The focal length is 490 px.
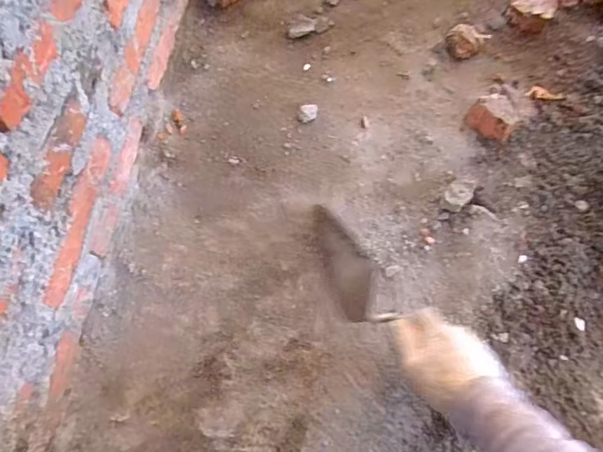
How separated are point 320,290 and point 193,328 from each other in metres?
0.167

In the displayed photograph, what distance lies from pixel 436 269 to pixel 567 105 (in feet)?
1.058

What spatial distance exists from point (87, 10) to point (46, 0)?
0.235 feet

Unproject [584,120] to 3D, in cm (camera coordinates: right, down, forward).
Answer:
(40.2, -15.0, 68.9)

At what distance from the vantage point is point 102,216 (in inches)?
22.31

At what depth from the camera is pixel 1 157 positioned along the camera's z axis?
382 mm

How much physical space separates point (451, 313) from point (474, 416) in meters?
0.191

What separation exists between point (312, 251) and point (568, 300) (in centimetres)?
32.3

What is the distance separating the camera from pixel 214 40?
2.434ft

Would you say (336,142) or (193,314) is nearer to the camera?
(193,314)

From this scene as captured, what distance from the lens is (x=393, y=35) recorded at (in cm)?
74.6

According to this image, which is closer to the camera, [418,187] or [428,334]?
[428,334]

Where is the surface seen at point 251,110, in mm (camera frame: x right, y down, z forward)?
(-72, -168, 708)

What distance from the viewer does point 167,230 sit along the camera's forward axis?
2.123 ft

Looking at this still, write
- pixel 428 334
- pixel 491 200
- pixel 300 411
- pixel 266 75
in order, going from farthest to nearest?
pixel 266 75, pixel 491 200, pixel 300 411, pixel 428 334

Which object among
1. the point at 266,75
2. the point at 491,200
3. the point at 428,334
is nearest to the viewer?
the point at 428,334

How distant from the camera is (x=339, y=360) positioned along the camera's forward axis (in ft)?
1.955

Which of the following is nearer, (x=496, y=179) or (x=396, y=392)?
(x=396, y=392)

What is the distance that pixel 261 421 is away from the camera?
1.872 feet

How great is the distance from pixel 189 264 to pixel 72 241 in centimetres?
15.9

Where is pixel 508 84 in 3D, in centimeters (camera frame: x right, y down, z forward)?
(30.6, -20.9, 71.8)

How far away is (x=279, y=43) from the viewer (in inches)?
29.34

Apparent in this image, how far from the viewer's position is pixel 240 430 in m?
0.565
